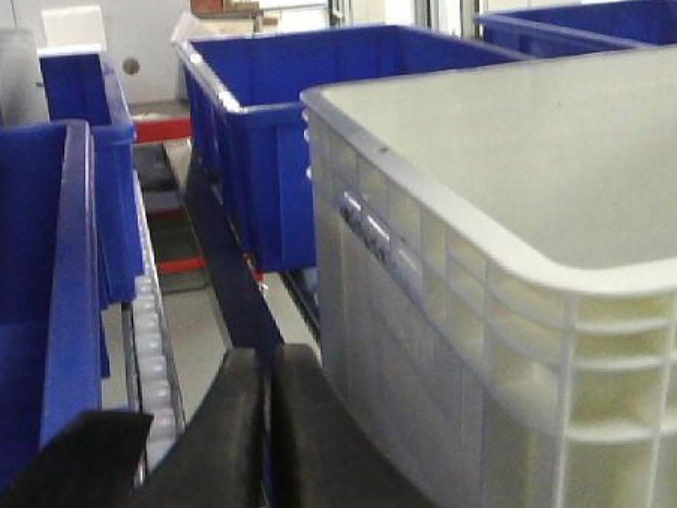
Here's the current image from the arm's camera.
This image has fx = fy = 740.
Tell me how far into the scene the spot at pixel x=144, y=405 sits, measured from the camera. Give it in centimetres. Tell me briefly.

57.5 cm from the camera.

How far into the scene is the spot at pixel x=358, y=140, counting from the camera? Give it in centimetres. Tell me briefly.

The depth is 34.7 cm.

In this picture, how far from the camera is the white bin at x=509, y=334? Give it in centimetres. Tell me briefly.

Depth: 22.7 cm.

